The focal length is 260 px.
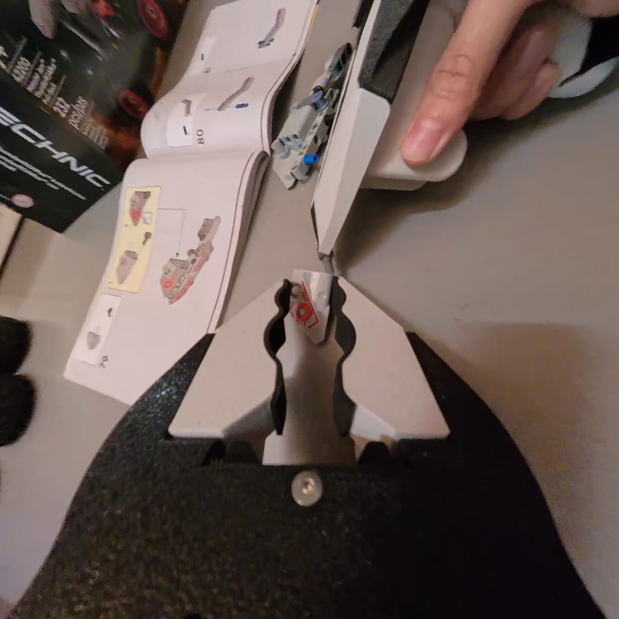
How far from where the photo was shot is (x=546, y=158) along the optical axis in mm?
135

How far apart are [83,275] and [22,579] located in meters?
0.214

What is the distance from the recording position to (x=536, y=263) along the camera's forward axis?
0.409 feet

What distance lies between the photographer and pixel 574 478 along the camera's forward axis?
0.101m

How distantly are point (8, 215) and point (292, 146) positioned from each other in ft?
1.111

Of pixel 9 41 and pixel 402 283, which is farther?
pixel 9 41

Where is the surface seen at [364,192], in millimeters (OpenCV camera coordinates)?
(34, -74, 164)

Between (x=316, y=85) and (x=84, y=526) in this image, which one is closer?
(x=84, y=526)

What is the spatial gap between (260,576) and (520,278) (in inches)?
5.88

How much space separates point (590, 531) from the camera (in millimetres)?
97

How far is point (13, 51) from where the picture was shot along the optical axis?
0.557ft

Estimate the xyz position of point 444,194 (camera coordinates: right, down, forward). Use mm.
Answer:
(77, -65, 147)

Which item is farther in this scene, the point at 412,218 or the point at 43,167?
the point at 43,167

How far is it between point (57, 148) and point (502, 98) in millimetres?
303

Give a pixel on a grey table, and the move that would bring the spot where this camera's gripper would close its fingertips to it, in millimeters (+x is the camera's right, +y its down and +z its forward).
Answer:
(486, 301), offset (87, 11, -25)

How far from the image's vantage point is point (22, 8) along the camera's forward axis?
17.2 cm

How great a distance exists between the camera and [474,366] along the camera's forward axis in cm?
12.2

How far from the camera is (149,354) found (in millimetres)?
181
